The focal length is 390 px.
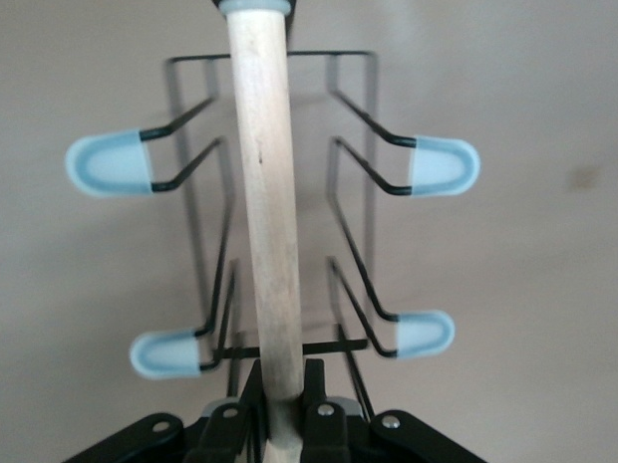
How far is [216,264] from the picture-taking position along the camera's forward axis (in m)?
0.388

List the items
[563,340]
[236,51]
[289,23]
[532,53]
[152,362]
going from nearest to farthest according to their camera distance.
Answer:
[236,51] < [152,362] < [289,23] < [532,53] < [563,340]

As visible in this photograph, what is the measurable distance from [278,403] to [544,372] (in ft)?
1.491

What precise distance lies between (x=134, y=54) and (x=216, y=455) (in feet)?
1.155

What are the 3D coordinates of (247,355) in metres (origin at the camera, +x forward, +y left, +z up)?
(0.319, 0.051, -0.103)

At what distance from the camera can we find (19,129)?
0.347m

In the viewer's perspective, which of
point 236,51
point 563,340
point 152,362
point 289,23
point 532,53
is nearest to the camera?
point 236,51

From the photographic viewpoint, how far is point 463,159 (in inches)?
4.90

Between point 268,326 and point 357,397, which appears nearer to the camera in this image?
point 268,326

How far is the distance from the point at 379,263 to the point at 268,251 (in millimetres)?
311

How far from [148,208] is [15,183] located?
119 mm

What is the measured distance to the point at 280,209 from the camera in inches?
4.03

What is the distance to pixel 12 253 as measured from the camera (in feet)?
1.212

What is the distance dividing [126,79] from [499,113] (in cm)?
35.4

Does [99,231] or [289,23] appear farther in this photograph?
[99,231]

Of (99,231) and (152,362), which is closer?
(152,362)

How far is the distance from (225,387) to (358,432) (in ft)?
1.125

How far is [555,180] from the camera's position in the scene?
40.0 cm

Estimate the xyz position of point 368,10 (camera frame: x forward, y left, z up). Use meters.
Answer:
(0.349, -0.054, 0.200)

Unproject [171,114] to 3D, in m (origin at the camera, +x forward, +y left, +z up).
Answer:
(0.354, 0.125, 0.108)

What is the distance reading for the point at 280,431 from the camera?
126 mm

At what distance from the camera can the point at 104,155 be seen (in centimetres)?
11.9

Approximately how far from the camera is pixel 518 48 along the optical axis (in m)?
0.367
